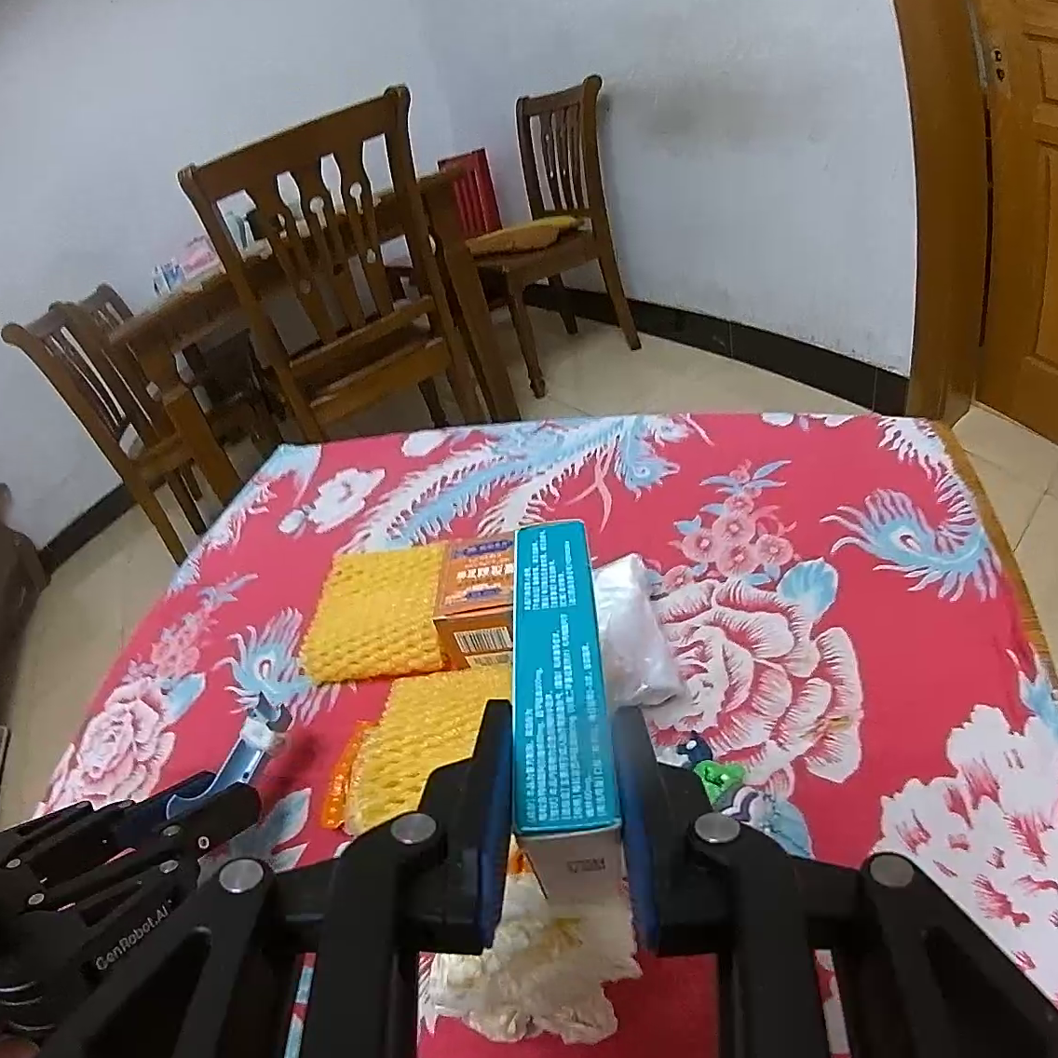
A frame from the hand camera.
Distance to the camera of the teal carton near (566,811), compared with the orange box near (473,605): closer.
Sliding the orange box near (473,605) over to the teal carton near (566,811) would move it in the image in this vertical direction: down.
